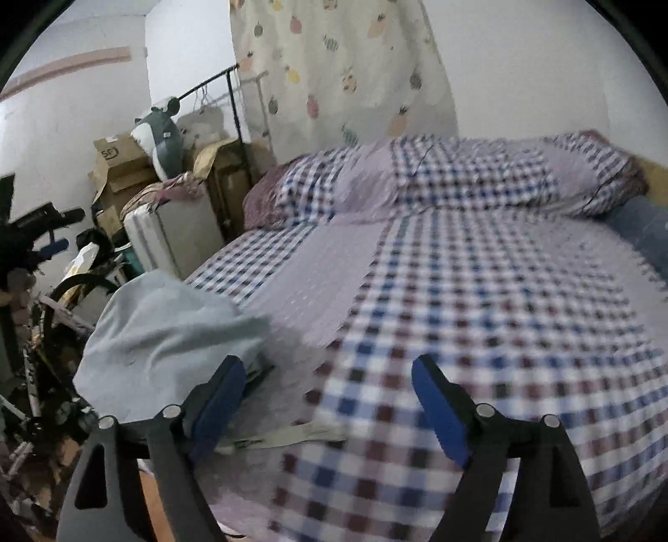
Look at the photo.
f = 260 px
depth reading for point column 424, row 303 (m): 0.486
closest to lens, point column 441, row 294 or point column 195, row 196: point column 441, row 294
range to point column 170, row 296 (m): 0.373
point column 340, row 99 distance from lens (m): 1.104
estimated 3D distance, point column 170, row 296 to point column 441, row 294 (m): 0.510
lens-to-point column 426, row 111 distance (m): 1.021
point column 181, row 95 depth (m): 1.051
